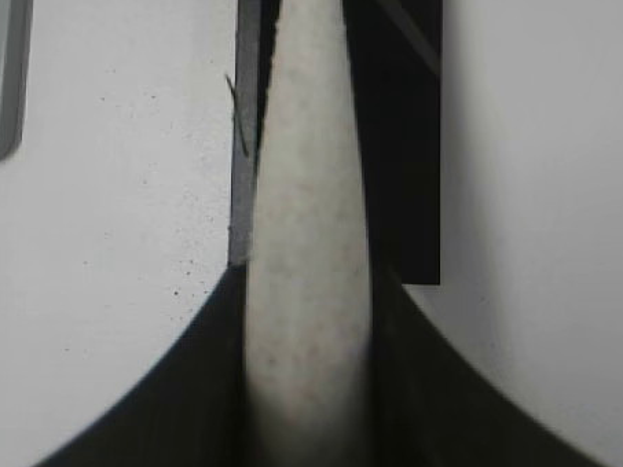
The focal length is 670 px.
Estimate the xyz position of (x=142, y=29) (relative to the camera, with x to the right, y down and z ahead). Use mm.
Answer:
(-67, -81, 265)

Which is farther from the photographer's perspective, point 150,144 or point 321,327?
point 150,144

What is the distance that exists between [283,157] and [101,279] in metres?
0.188

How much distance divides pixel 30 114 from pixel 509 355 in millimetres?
207

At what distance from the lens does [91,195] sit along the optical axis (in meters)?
0.267

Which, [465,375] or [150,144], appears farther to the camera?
[150,144]

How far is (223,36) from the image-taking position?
0.856 ft

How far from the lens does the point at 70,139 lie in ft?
0.880

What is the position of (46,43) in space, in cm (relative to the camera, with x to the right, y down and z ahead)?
(-10.7, -7.7, 27.0)

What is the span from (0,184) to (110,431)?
0.743 ft

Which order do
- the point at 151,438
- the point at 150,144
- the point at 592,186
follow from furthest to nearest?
1. the point at 150,144
2. the point at 592,186
3. the point at 151,438

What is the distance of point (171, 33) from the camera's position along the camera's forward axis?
26.3cm

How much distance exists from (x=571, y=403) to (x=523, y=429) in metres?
0.189

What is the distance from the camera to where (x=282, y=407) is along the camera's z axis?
87 mm

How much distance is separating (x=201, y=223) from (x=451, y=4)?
0.127m

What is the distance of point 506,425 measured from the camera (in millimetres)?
74

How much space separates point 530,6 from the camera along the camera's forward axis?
24.6 cm

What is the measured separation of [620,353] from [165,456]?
8.44 inches

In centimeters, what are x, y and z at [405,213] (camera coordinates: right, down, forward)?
(3.4, -0.7, 24.7)

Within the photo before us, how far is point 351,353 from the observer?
9.0cm

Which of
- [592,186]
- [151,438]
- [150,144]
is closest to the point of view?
[151,438]

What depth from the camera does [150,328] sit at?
26.4 centimetres
